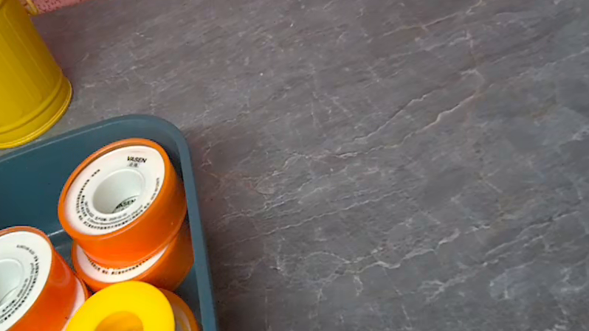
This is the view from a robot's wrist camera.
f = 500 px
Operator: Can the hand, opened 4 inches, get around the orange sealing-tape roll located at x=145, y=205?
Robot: yes
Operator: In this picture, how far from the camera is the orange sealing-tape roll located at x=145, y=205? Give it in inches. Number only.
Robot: 10.8
